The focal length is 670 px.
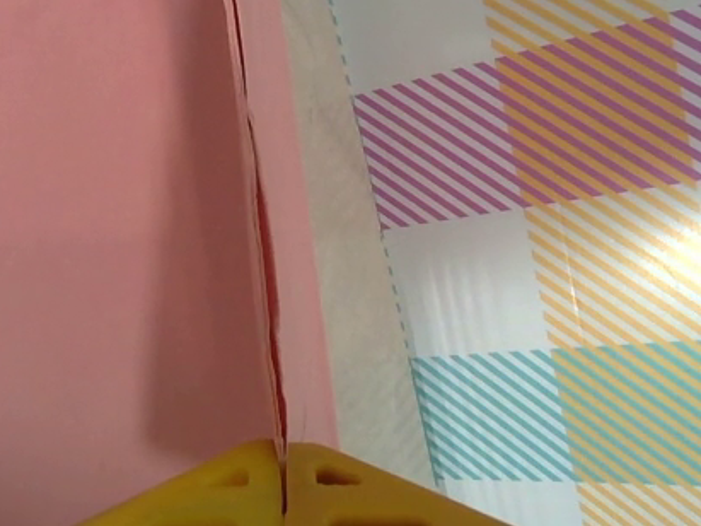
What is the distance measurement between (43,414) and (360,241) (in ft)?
0.84

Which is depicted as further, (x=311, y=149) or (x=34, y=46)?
(x=311, y=149)

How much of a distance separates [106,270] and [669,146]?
1.057 feet

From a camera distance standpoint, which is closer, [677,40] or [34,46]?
[34,46]

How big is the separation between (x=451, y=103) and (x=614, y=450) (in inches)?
8.89

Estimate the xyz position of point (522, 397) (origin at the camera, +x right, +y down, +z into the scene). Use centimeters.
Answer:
(10.5, 8.2, 43.1)

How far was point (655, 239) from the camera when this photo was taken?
1.241 feet

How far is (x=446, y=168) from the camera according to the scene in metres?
0.41

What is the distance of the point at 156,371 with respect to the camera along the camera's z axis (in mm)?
125

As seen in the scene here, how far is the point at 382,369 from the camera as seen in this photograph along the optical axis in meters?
0.38

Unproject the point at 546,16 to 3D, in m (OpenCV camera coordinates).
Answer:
(0.104, -0.132, 0.365)

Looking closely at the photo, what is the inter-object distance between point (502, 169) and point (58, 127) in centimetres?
30.7

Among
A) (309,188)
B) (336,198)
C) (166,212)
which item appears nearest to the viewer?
(166,212)

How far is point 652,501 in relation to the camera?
41.9 cm

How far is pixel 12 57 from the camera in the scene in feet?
0.42

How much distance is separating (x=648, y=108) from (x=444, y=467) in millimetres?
256

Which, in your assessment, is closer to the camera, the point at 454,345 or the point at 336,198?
the point at 336,198

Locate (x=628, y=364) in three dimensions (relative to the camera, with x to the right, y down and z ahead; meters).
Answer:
(0.156, 0.057, 0.402)

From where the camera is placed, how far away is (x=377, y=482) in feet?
0.26

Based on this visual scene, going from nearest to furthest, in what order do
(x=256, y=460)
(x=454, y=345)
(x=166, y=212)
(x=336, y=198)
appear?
(x=256, y=460) → (x=166, y=212) → (x=336, y=198) → (x=454, y=345)

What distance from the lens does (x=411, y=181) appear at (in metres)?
0.42

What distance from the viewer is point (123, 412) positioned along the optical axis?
128 mm

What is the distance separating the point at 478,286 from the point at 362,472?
1.138 ft
